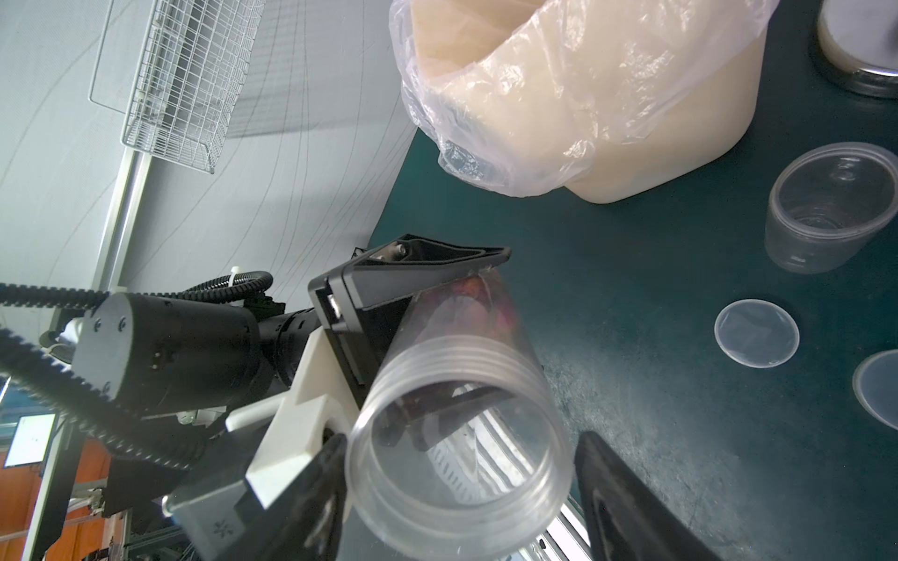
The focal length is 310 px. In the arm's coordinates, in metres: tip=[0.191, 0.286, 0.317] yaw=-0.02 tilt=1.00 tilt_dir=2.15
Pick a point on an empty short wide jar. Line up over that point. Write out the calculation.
Empty short wide jar: pixel (826, 208)
Going straight down, the gripper lands at: (664, 403)
Gap right in the picture ≈ 0.127 m
Gap up in the picture ≈ 0.120 m
Picture right, in the arm's axes = (cos(yaw), sin(yaw)) = (cos(-0.02), sin(-0.02)) = (1.000, -0.020)
Picture up, in the arm's axes = (-sin(yaw), cos(yaw)) = (0.020, 1.000)
Move = gap right · picture right + gap up · picture up = 0.127 · (1.000, -0.020) + 0.120 · (0.020, 1.000) = (0.129, 0.117) m
Goal = tip + move = (0.191, 0.286) + (0.129, 0.117) = (0.320, 0.403) m
Distance to move = √(0.129² + 0.117²) = 0.174 m
Lined up already (within 0.02 m)? 0.174 ≥ 0.02, so no
